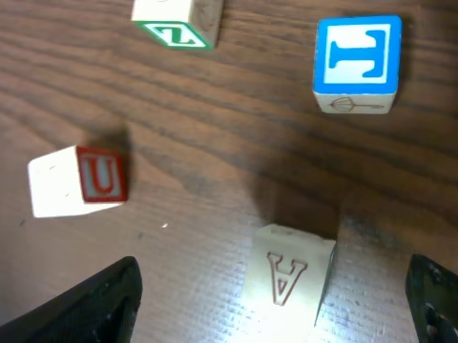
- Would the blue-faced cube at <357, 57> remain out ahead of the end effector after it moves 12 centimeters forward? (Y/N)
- N
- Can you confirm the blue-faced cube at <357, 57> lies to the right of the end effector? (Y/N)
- Y
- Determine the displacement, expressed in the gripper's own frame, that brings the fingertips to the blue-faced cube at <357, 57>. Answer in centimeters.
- right: 3.2 centimeters, then up: 6.2 centimeters, then forward: 4.8 centimeters
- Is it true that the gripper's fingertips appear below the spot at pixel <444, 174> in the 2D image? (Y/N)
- Y
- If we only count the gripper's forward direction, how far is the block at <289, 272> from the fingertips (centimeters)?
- 1.7 centimeters
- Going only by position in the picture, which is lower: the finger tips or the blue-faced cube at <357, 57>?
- the finger tips
